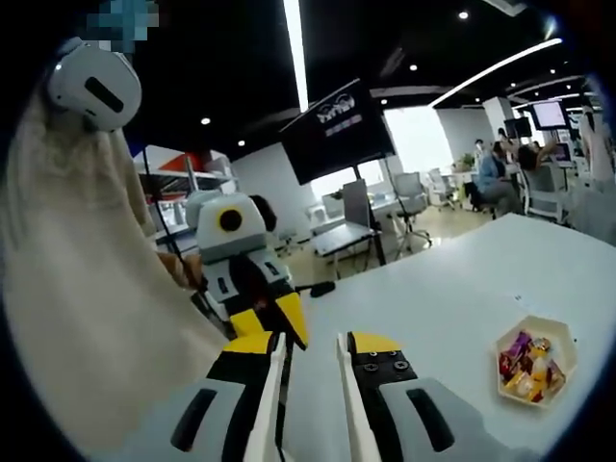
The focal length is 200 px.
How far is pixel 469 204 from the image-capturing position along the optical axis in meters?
2.993

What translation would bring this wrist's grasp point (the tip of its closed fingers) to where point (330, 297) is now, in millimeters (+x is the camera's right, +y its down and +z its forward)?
(54, 156, 560)

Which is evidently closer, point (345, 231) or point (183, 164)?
point (345, 231)

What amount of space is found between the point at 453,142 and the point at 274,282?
6002 millimetres

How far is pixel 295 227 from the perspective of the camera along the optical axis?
453.0 centimetres

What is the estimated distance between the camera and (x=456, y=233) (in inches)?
96.82

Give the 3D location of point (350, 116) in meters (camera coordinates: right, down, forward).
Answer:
(0.163, -0.505, 0.737)

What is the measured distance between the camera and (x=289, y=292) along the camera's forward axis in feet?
0.566

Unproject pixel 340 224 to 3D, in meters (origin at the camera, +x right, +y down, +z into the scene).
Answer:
(0.323, -0.143, 2.303)

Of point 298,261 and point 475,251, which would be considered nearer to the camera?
point 475,251

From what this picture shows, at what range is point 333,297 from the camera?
26.88 inches

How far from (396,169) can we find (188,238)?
14.769 ft

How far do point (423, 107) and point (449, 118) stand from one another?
86.9 cm

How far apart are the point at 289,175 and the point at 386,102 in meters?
2.914

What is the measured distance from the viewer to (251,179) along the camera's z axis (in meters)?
4.445

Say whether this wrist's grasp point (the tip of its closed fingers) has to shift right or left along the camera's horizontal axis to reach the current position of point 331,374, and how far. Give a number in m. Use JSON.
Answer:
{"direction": "right", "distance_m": 0.031}

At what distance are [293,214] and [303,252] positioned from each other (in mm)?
934

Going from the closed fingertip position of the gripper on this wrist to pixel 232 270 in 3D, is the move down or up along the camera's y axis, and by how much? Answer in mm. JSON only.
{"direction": "up", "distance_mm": 20}

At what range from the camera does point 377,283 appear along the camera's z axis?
2.201 feet

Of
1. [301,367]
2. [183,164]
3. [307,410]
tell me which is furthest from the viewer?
[183,164]

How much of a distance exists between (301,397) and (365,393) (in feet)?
1.233

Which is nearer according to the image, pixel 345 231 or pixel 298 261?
pixel 345 231

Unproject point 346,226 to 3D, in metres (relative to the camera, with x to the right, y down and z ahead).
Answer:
(0.199, -0.062, 1.176)

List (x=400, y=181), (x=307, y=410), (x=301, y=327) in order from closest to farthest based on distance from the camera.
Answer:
(x=301, y=327), (x=307, y=410), (x=400, y=181)

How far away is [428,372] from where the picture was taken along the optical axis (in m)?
0.274

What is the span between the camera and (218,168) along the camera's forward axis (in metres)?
2.852

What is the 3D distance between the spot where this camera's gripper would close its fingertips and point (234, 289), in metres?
0.093
